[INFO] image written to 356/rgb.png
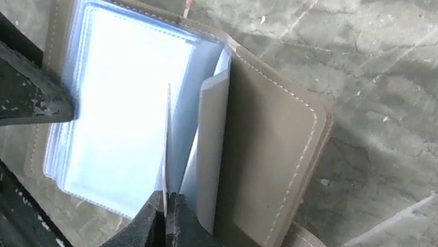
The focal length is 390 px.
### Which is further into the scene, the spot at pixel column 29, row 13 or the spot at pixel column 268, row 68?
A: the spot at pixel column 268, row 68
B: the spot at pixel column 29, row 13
B

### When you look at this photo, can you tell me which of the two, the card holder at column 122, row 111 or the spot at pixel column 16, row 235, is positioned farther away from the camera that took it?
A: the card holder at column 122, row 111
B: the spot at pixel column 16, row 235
B

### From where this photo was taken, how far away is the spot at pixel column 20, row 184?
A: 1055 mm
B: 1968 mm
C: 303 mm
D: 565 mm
C

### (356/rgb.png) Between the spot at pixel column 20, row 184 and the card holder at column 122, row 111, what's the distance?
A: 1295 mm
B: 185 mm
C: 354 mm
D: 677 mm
B

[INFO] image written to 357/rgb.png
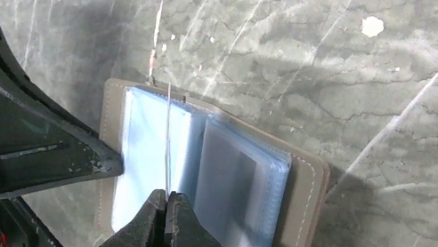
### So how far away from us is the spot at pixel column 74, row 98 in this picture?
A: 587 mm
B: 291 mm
B

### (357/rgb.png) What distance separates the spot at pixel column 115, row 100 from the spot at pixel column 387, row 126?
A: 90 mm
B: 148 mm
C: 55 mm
B

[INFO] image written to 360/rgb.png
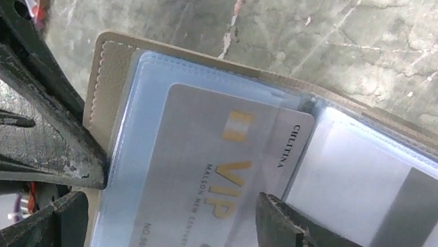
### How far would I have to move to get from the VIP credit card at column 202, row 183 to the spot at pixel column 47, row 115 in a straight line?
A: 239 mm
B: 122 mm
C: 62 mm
C

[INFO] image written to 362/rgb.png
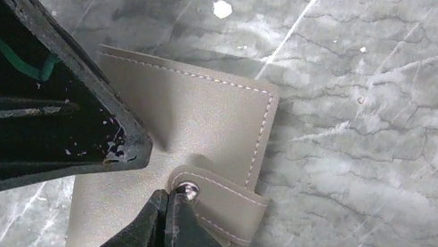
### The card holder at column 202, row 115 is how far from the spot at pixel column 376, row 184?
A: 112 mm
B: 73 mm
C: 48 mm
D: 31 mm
B

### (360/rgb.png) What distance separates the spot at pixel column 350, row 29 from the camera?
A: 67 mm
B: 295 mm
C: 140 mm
C

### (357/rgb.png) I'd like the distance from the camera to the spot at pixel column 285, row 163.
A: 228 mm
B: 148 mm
B

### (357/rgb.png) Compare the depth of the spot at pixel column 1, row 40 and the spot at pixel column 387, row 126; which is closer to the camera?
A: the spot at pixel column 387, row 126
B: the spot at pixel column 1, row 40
A

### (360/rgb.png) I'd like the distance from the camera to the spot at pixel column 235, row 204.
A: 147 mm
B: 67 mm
A

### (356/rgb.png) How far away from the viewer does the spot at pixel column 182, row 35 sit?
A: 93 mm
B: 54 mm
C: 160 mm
C

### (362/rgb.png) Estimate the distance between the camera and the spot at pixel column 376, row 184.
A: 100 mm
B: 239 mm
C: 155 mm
C

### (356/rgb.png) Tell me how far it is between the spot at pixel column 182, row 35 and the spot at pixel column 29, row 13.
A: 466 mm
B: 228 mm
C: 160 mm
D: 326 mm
C

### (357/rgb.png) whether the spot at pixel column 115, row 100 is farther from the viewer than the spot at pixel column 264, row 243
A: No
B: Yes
B

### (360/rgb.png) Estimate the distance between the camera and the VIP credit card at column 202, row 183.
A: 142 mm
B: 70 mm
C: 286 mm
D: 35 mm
A

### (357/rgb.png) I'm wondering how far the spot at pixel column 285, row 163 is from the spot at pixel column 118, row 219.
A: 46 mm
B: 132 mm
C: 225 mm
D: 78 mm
B

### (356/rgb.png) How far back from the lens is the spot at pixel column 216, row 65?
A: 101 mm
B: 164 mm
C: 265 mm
B

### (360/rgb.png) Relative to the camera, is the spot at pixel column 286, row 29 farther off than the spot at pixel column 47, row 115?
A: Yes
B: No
A

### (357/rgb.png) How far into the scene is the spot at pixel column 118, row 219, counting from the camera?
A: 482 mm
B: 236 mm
B

